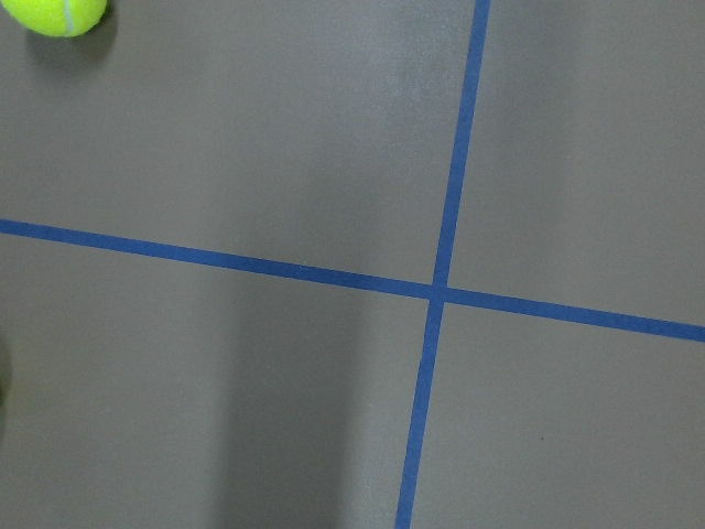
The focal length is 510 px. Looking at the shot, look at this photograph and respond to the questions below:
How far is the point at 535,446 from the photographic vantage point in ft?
1.110

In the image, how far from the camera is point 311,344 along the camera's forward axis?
0.353 m

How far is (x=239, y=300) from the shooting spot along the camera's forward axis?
1.174ft

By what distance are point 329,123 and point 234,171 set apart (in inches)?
2.98

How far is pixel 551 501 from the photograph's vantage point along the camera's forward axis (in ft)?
1.104

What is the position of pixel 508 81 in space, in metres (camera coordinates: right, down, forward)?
(0.107, -0.125, 0.348)

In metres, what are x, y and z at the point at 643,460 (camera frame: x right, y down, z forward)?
(0.191, 0.130, 0.333)

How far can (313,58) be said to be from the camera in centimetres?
36.0

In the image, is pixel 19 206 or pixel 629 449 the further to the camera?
pixel 19 206

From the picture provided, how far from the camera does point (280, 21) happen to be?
36.3 cm

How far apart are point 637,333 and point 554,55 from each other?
0.640 ft

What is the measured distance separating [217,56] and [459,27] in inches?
6.80

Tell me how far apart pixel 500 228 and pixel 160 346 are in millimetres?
252

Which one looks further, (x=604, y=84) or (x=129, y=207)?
(x=129, y=207)

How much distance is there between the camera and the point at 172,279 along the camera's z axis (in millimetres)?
362

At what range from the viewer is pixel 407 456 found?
345mm

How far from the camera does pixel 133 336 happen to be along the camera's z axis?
0.363 m

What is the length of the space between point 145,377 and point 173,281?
7.1 cm

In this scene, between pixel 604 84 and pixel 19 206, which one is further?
pixel 19 206

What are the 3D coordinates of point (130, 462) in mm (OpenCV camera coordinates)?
(-157, 141, 359)

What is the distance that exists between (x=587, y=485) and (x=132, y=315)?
1.090 feet
